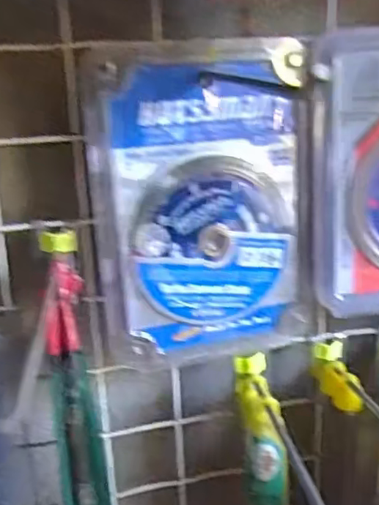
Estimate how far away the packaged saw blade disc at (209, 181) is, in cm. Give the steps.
Endpoints: (195, 40), (195, 360)
Real span ~ 20.3 cm
Span in pixels = 360 - 40 = 320 px
Focal length ~ 580 px
Depth = focal length * real span / span in pixels = 580 * 20.3 / 320 = 36.8 cm
